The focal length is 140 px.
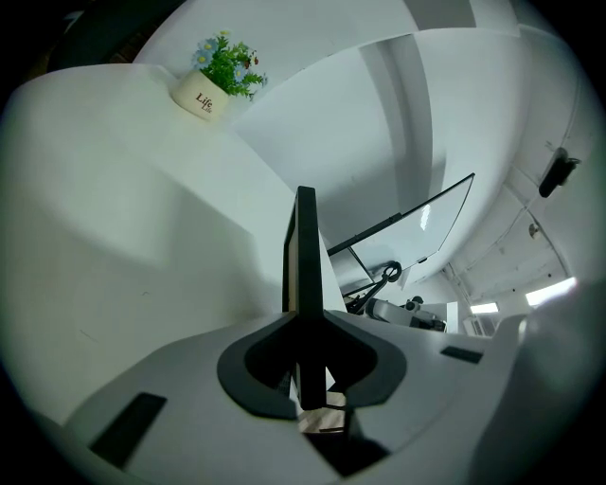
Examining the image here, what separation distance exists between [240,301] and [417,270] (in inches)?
117.74

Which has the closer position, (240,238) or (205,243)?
(205,243)

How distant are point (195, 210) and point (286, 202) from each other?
1.050 ft

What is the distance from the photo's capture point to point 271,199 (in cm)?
34.7

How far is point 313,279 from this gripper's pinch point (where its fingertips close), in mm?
29

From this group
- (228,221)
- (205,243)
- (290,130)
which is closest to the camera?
(205,243)

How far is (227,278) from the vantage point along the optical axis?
141 millimetres

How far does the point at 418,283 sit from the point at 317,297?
480.7 centimetres

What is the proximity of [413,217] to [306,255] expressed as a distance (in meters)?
0.817

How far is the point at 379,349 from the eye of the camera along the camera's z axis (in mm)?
48

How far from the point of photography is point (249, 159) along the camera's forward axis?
344 mm

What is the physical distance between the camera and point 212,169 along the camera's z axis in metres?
0.195

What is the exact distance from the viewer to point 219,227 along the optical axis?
0.163 metres

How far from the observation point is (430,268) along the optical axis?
245.0 centimetres

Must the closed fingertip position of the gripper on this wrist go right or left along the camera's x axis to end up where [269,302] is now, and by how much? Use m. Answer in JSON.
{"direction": "left", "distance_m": 0.054}

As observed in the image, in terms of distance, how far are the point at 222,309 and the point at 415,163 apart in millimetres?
1118

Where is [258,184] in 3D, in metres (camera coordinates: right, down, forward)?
(-0.111, -0.138, 0.320)

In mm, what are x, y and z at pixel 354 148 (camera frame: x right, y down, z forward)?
(249, -464, 615)

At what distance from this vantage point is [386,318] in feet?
0.512

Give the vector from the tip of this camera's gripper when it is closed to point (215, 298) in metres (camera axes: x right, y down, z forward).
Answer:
(-0.092, 0.001, 0.008)

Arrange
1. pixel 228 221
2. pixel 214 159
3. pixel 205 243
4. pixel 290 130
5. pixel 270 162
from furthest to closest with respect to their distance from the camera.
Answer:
pixel 270 162 → pixel 290 130 → pixel 214 159 → pixel 228 221 → pixel 205 243

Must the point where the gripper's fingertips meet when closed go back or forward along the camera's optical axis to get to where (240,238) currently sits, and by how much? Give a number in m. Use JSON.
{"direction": "forward", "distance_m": 0.081}

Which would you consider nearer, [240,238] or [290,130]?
[240,238]

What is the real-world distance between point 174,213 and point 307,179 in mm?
688

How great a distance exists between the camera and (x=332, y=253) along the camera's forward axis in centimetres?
75.2

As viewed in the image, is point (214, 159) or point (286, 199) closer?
point (214, 159)

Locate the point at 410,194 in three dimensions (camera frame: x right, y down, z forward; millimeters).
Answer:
(813, -360, 922)
